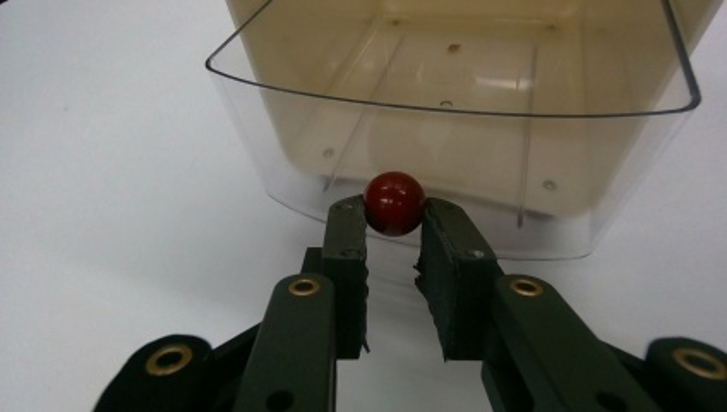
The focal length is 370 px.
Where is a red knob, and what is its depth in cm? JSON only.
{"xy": [395, 203], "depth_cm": 10.0}
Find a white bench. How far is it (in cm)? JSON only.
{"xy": [120, 198], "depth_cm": 20.5}
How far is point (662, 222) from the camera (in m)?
0.154
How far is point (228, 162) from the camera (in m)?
0.212
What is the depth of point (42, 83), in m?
0.303
